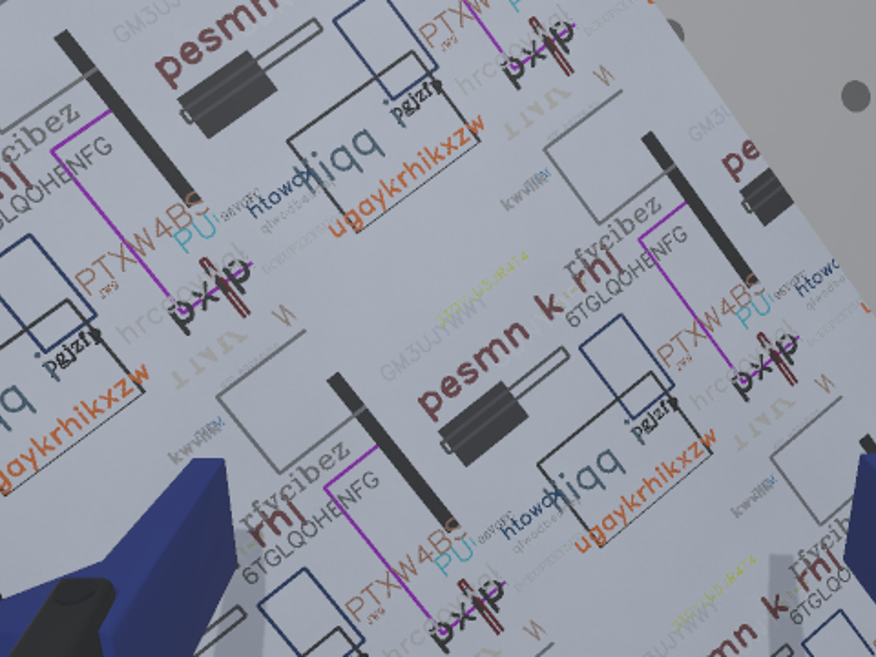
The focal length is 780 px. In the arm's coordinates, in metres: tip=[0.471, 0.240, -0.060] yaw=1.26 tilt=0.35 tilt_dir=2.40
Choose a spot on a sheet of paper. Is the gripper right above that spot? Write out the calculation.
Sheet of paper: at (387, 327)
Where the gripper would land: (505, 471)
Error right in the image: about -0.025 m
Error up in the image: about 0.032 m
Image right, in the arm's axes = (cos(yaw), sin(yaw)) = (cos(1.26), sin(1.26)) = (0.306, 0.952)
Image up, in the arm's axes = (-sin(yaw), cos(yaw)) = (-0.952, 0.306)
Move = error right * image right + error up * image up = -0.025 * (0.306, 0.952) + 0.032 * (-0.952, 0.306) = (-0.038, -0.014) m
Target = tip + move = (0.471, 0.240) + (-0.038, -0.014) = (0.433, 0.226) m
Distance to move = sqrt((-0.038)^2 + (-0.014)^2) = 0.040 m
Lined up (within 0.02 m)? 0.040 >= 0.02, so no
